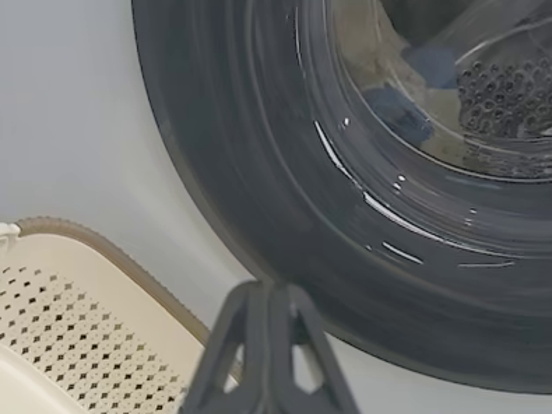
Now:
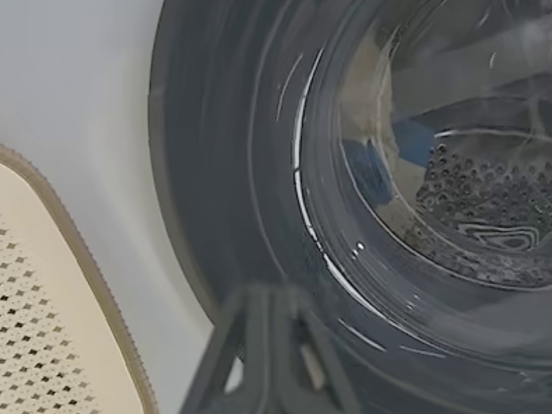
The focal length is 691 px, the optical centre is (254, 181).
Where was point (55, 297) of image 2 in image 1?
[148, 339]
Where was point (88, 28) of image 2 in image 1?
[84, 82]
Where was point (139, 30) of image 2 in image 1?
[128, 65]
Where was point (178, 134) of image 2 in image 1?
[196, 147]
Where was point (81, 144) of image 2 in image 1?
[123, 191]
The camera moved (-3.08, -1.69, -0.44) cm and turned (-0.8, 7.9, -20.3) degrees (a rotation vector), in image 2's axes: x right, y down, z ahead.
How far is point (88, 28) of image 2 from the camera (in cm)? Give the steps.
Match in image 1: (84, 82)
Lens distortion: small
Without the rotation = (84, 82) rotated by (0.8, -7.9, 20.3) degrees = (30, -4)
Disparity in x = 30 - 88 = -58 px
Pixels from centre = 30 - 254 = -224 px
Depth = (focal length · move right - pixels from centre · move ahead) / disparity = (691 · (-3.08) - (-224) · (-0.44)) / (-58) = (-2128.28 - 98.56) / (-58) = -2226.84 / (-58) = 38.4 cm
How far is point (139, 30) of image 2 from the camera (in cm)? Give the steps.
Match in image 1: (128, 65)
Lens distortion: small
Without the rotation = (128, 65) rotated by (0.8, -7.9, 20.3) degrees = (80, -3)
Disparity in x = 80 - 139 = -59 px
Pixels from centre = 80 - 254 = -174 px
Depth = (focal length · move right - pixels from centre · move ahead) / disparity = (691 · (-3.08) - (-174) · (-0.44)) / (-59) = (-2128.28 - 76.56) / (-59) = -2204.84 / (-59) = 37.4 cm
